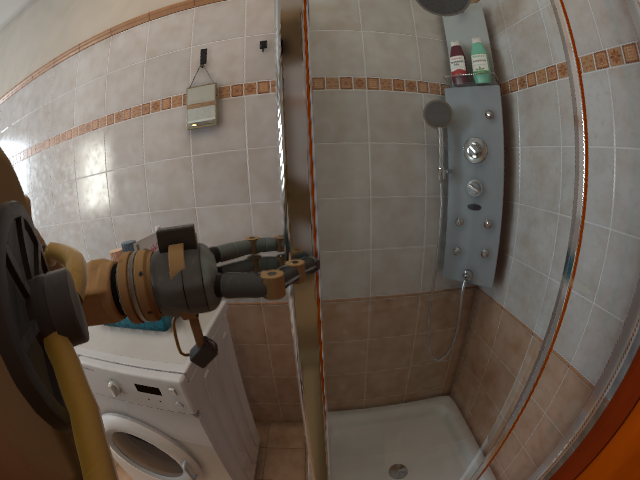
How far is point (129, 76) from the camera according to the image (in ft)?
2.720

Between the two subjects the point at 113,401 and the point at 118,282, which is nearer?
the point at 118,282

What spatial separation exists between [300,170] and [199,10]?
114.7cm

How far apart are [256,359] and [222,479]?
57.8 cm

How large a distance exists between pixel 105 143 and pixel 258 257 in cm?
116.2

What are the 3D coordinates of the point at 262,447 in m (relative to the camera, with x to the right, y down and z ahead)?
(-0.295, 1.065, 1.119)

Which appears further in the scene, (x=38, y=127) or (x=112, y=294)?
(x=38, y=127)

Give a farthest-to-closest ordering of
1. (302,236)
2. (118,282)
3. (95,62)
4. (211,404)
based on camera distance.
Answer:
1. (95,62)
2. (211,404)
3. (302,236)
4. (118,282)

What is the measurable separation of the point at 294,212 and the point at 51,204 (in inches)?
61.31

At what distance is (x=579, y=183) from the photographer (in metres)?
0.218

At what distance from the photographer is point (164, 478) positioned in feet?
2.146

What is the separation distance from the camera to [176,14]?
77.0 cm

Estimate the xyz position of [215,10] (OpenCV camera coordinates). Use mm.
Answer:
(-419, -920, 782)

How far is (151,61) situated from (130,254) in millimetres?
1123

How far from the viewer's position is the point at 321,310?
252mm

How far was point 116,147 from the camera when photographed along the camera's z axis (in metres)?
0.905

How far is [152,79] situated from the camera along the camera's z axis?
84.4 centimetres

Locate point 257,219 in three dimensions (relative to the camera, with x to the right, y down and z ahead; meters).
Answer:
(-0.232, -0.076, 1.007)

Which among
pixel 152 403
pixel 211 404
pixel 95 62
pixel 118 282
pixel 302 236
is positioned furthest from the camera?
pixel 95 62

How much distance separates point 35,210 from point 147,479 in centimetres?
149.1

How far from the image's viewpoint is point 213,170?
0.955 metres

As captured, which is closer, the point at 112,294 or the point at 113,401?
the point at 112,294

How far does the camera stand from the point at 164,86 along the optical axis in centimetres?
85.7
